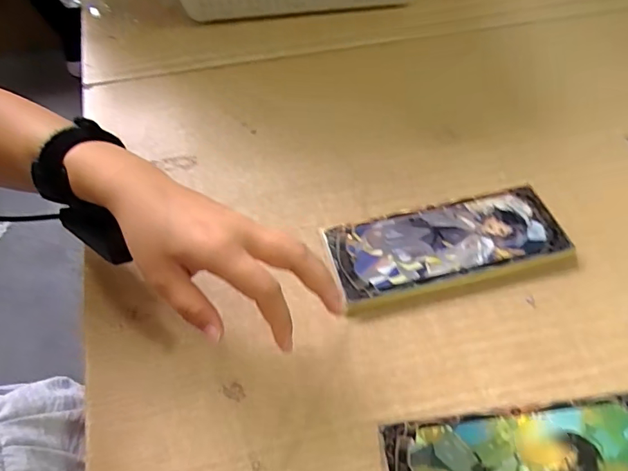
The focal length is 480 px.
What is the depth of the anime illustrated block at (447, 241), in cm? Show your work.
Edges: (334, 270), (554, 216)
Physical size ≈ 19.9 cm
Apparent size = sqrt((554 - 334)^2 + (270 - 216)^2) = 227 px
Depth = focal length * physical size / apparent size = 480 * 19.9 / 227 = 42.1 cm
